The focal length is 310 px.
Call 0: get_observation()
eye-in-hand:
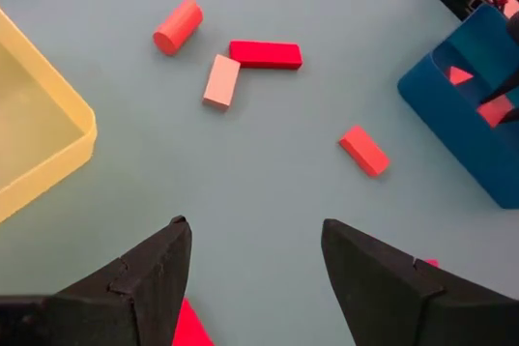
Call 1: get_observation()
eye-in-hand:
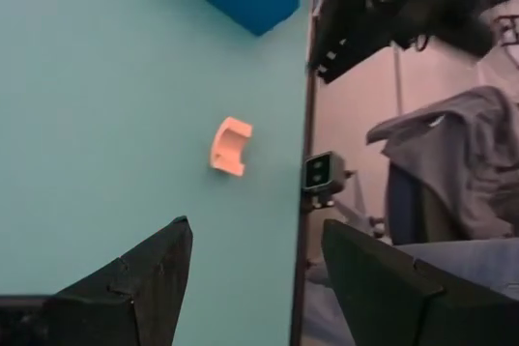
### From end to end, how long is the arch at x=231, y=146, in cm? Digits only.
5.9

